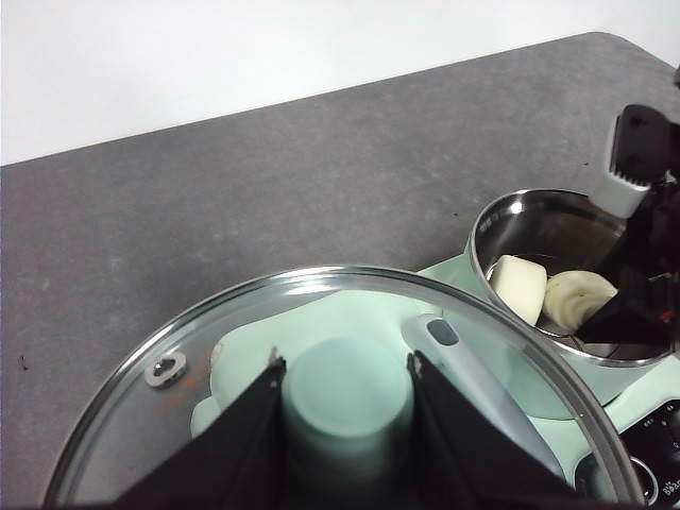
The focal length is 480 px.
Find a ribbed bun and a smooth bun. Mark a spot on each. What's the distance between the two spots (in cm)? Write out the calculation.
Ribbed bun: at (574, 298), depth ≈ 35.6 cm
Smooth bun: at (519, 287), depth ≈ 35.2 cm
Difference in the image plane ≈ 4.3 cm
Depth difference = 35.6 − 35.2 = 0.4 cm
Total distance = √(difference in the image plane² + depth difference²) = √(4.3² + 0.4²) = 4.3 cm
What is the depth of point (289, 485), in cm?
10.4
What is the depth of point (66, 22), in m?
0.493
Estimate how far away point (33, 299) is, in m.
0.448
